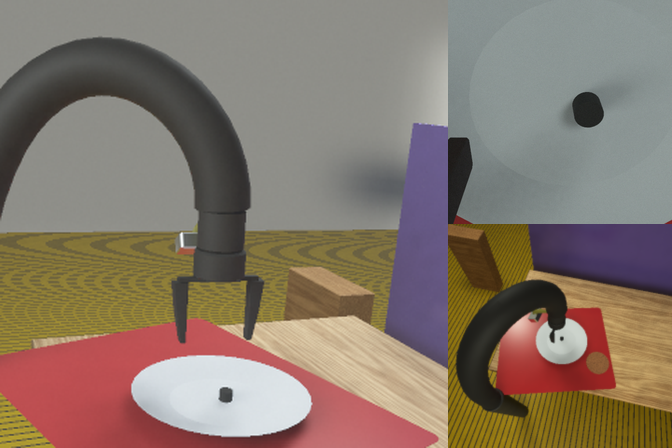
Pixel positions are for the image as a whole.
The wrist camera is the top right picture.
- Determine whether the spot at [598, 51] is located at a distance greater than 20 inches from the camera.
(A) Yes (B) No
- B
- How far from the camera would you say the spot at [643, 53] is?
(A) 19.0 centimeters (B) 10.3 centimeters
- A
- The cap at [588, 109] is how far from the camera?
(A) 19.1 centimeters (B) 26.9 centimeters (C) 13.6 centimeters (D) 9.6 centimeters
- A
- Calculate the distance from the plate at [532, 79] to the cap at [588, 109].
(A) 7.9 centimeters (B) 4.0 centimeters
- B
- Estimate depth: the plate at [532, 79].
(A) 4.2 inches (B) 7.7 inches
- B
